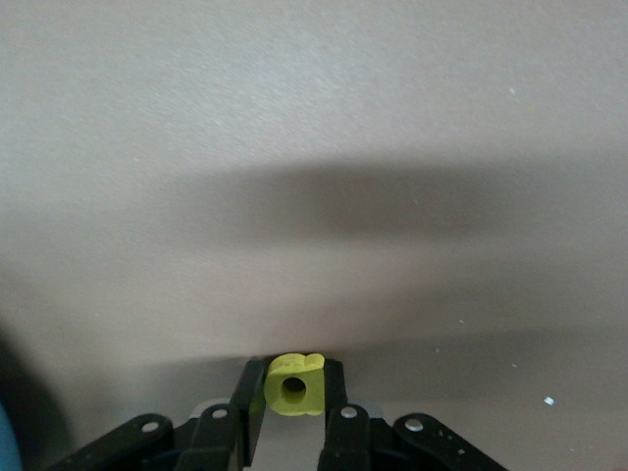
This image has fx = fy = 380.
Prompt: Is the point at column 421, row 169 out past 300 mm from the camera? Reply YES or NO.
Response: NO

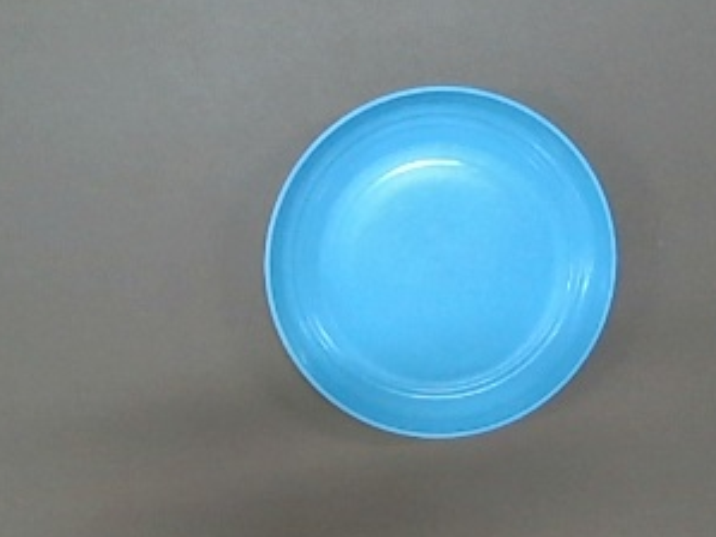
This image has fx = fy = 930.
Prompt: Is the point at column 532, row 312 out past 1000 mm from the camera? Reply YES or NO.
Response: NO

